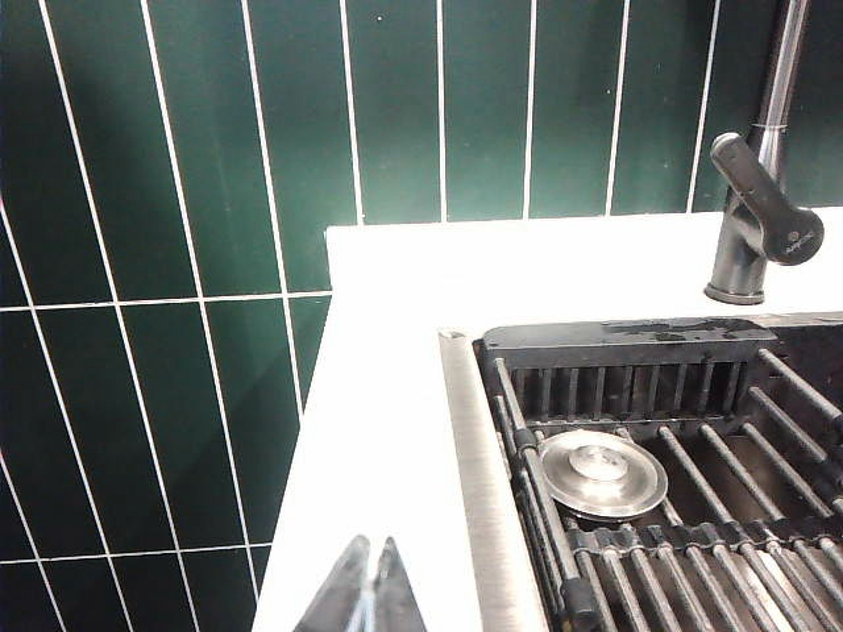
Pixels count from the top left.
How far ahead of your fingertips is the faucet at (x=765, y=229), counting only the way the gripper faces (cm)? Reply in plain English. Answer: The remaining forward travel before the fingers are even with the faucet at (x=765, y=229) is 34.2 cm.
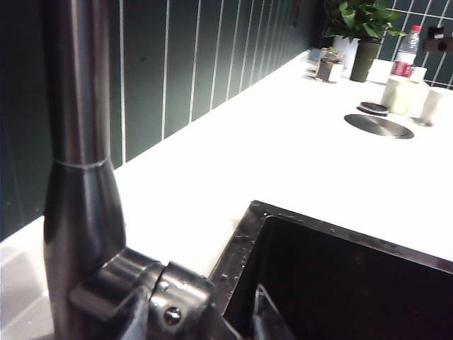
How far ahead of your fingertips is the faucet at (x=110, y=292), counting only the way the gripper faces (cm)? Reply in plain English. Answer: The remaining forward travel before the fingers are even with the faucet at (x=110, y=292) is 4.6 cm.
